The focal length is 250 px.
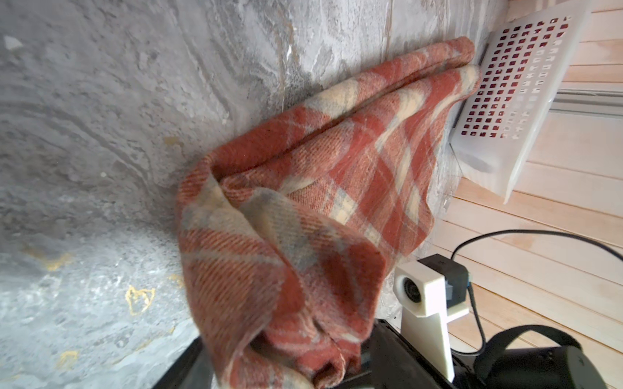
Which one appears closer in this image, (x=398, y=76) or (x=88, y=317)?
(x=88, y=317)

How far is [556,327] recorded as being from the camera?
22.54 inches

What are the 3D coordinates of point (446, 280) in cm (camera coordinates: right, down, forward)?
(9.7, 5.9, 18.6)

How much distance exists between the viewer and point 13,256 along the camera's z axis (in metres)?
0.076

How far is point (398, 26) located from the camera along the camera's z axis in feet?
0.718

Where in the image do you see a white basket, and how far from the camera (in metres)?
(517, 93), 0.384 metres

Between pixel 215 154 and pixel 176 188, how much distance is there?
24 millimetres

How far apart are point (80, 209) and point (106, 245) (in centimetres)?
1.8

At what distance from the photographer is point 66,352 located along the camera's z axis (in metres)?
0.095

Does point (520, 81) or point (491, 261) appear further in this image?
point (491, 261)

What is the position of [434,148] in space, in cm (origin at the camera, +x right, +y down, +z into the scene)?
(16.2, -5.6, 34.6)

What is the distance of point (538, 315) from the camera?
1.942 feet

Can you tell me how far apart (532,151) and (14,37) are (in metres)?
0.843

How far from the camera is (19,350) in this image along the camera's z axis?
0.083 m

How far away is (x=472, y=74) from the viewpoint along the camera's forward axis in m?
0.288

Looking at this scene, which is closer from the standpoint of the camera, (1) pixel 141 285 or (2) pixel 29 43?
(2) pixel 29 43

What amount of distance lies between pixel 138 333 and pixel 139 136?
0.094 metres

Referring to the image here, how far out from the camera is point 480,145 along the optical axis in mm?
408

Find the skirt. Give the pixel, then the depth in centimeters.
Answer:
[327, 192], 18.6 centimeters
